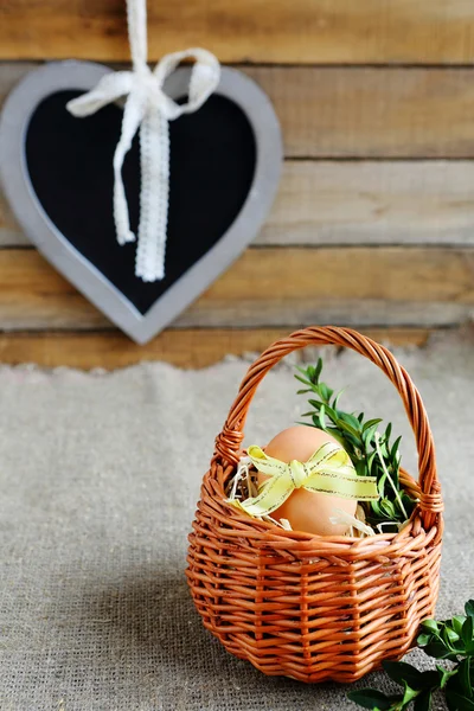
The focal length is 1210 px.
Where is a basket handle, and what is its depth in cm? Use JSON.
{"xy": [382, 362], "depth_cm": 59.1}
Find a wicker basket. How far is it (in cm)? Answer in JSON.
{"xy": [314, 572], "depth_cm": 57.6}
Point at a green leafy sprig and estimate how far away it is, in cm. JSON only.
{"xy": [360, 448], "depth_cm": 67.4}
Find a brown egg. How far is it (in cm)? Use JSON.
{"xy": [302, 499], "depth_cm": 61.4}
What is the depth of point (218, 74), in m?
0.97
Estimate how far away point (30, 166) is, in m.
1.00
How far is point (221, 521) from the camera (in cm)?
60.5
